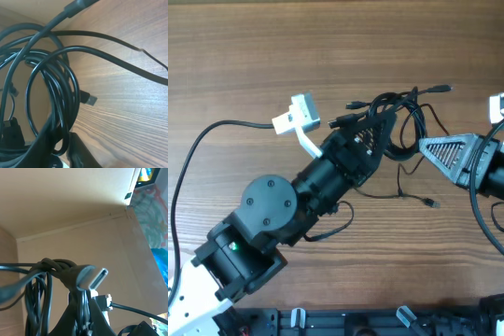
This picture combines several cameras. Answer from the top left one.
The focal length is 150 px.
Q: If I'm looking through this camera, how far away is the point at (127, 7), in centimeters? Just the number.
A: 58.1
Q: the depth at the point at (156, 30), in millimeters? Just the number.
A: 470
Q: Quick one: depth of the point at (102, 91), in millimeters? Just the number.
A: 604
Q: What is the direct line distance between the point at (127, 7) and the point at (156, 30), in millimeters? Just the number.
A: 176
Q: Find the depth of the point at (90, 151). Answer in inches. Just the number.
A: 23.5
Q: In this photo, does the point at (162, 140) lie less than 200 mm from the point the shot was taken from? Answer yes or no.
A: no
